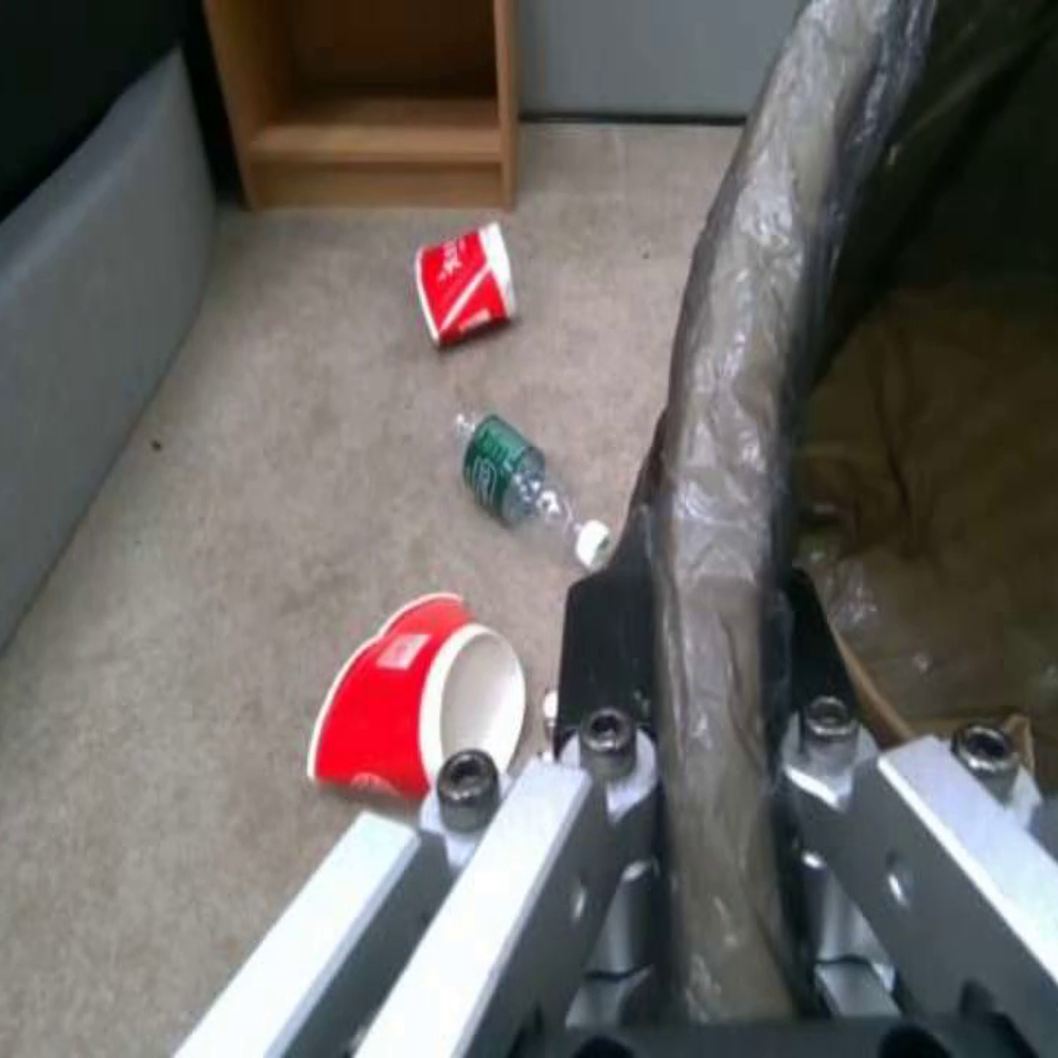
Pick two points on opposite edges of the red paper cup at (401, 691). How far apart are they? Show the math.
True size ≈ 13.7 cm
Edges: (334, 680), (524, 711)
Size in the image = √((524 - 334)² + (711 - 680)²) = 193 px
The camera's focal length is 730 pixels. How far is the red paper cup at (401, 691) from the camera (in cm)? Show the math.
Distance = focal length × true size / size in the image = 730 × 13.7 / 193 = 51.8 cm
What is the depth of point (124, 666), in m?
0.560
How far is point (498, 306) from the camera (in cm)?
86.6
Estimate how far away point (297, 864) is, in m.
0.493
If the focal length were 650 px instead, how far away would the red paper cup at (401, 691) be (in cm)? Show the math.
Distance = focal length × true size / size in the image = 650 × 13.7 / 193 = 46.1 cm
